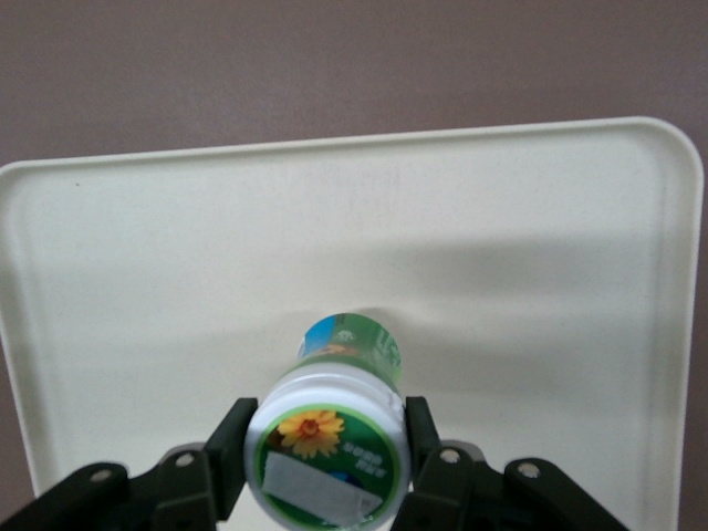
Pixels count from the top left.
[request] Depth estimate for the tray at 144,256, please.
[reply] Roughly 24.6 cm from the viewpoint.
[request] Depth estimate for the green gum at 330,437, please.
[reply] Roughly 12.8 cm from the viewpoint.
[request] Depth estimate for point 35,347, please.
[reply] Roughly 26.0 cm from the viewpoint.
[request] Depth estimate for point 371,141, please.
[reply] Roughly 22.1 cm from the viewpoint.
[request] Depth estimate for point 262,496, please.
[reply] Roughly 13.2 cm from the viewpoint.
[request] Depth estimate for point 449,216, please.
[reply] Roughly 23.0 cm from the viewpoint.
